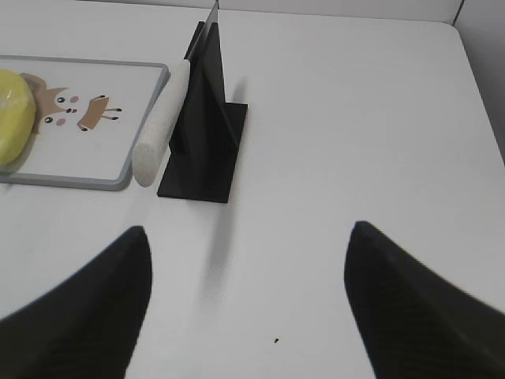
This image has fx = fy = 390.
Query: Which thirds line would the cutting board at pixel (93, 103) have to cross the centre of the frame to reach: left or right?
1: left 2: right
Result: 2
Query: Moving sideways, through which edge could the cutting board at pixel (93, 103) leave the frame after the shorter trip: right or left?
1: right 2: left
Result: 2
